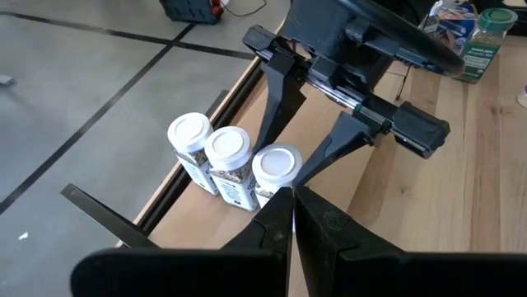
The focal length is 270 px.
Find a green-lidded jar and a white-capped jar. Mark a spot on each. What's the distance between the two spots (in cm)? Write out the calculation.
Green-lidded jar: at (496, 20), depth ≈ 38.5 cm
White-capped jar: at (227, 145), depth ≈ 25.2 cm
Difference across the image ≈ 41.7 cm
Depth difference = 38.5 - 25.2 = 13.3 cm
Distance = √(difference across the image² + depth difference²) = √(41.7² + 13.3²) = 43.8 cm
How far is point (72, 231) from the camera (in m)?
1.302
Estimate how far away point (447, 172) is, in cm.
36.8
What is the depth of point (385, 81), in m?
0.490
